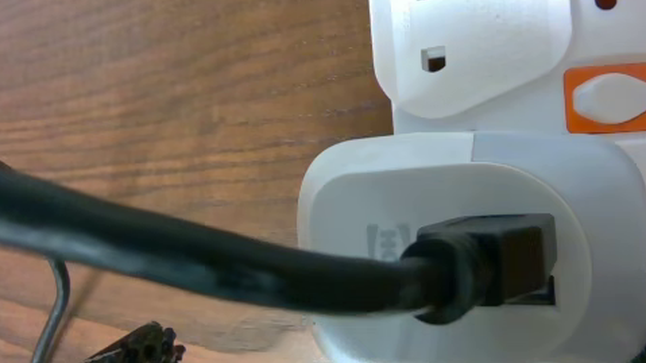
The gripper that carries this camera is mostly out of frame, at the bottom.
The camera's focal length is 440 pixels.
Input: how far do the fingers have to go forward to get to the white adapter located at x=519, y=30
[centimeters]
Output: Something like 3.4 centimeters.
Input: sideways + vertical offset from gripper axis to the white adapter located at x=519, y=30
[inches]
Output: Go 1.3 inches to the right and 2.5 inches up.
